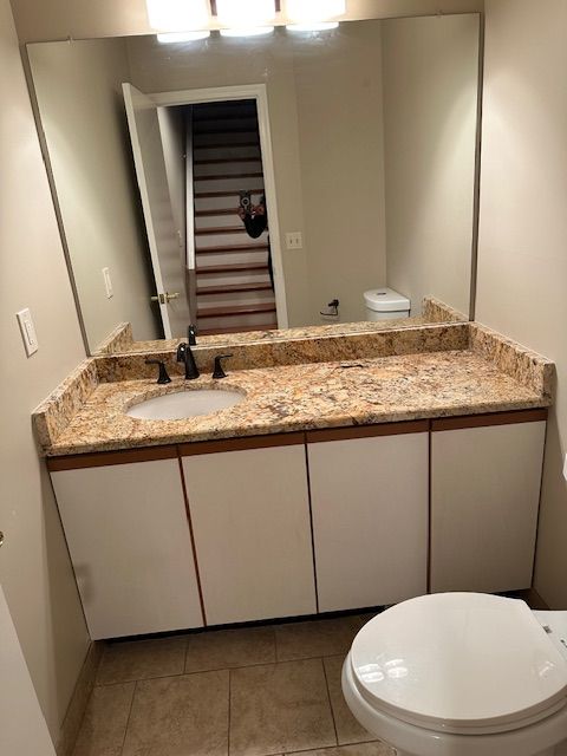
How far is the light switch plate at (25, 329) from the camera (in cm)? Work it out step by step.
Endpoints: (22, 309), (33, 354)
Physical span: about 12.6 cm
Span in the image = sqrt((33 - 22)^2 + (354 - 309)^2) = 46 px
Focal length: about 530 px
Depth = focal length * physical span / span in the image = 530 * 12.6 / 46 = 145.2 cm
